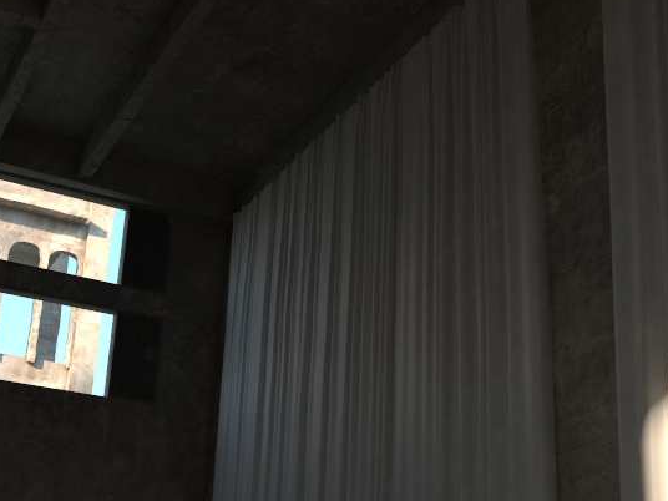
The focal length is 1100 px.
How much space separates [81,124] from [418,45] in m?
5.91

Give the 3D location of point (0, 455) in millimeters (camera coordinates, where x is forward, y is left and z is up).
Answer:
(15341, 4597, -2847)

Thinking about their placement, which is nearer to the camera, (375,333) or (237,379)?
(375,333)

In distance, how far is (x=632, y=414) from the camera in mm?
8204

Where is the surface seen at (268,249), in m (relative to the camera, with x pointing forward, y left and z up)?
(15.79, 0.93, 0.00)

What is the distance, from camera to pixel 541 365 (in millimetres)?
9446

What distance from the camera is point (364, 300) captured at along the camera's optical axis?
1272cm

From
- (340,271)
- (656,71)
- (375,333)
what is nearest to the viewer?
(656,71)

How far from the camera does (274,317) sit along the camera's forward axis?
15045 mm

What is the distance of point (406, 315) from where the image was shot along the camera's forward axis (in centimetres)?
1176

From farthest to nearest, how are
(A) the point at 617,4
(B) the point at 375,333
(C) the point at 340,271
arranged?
(C) the point at 340,271
(B) the point at 375,333
(A) the point at 617,4

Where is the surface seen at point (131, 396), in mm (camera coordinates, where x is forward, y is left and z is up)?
(16505, 3017, -2199)

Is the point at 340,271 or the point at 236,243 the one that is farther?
the point at 236,243

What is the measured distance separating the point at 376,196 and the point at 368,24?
234cm

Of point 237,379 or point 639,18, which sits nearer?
point 639,18

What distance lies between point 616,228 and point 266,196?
832 cm

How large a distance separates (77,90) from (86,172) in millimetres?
1507

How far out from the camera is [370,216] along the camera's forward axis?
43.1 ft

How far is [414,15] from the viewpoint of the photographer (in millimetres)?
13681

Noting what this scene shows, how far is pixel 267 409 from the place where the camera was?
1472 centimetres

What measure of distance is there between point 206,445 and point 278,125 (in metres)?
4.96

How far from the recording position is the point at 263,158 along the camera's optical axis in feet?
56.6

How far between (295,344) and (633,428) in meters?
6.74
